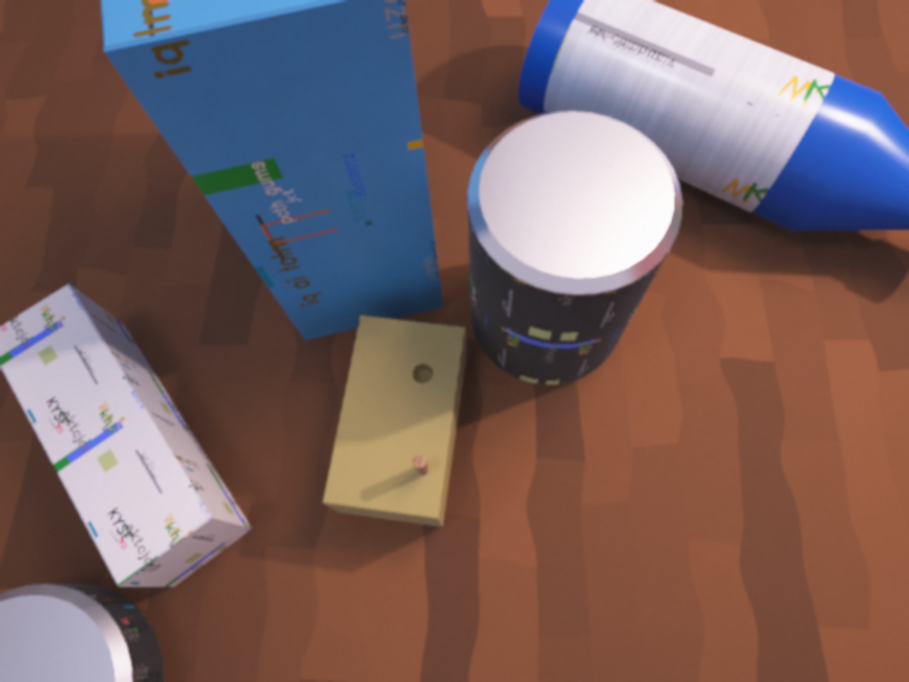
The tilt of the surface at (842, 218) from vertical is 3 degrees.
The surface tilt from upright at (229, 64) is 0 degrees.
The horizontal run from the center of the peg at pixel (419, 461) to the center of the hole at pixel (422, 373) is 4.1 centimeters.
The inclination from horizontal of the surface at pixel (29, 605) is 0 degrees.
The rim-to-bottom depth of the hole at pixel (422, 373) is 0.7 centimeters.
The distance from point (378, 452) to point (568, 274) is 11.2 centimeters.
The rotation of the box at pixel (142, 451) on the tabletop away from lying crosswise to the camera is 53 degrees.
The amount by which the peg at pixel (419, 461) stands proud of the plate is 1.9 centimeters.
